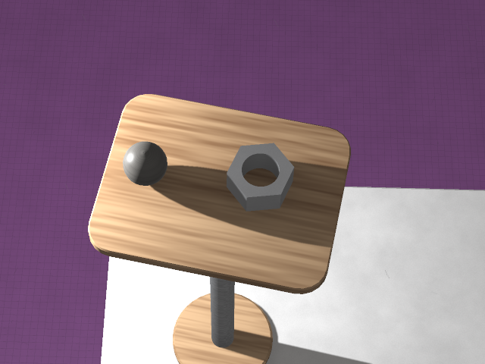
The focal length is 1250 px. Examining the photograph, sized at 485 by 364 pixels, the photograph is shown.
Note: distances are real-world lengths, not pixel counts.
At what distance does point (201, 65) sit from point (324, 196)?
1.328 metres

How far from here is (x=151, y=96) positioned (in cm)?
86.9

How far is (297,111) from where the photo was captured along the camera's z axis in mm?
2099

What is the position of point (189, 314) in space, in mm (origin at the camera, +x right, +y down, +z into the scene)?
(-46, 115, 1092)

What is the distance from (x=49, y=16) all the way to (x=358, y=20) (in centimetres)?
53.8

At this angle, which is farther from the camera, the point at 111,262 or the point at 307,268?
the point at 111,262

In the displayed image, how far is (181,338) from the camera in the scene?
1.081 metres

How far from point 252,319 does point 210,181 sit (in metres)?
0.280

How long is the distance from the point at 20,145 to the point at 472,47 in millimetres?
787

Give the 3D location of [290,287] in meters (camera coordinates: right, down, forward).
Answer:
(0.031, 0.067, 0.804)

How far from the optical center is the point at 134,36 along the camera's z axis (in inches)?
85.29

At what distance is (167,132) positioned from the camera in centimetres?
85.6

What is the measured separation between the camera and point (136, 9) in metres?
2.193

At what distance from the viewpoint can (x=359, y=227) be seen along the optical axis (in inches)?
44.96

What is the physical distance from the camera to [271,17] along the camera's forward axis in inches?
86.16

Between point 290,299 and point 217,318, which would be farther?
point 290,299

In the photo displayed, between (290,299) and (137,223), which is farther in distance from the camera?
(290,299)
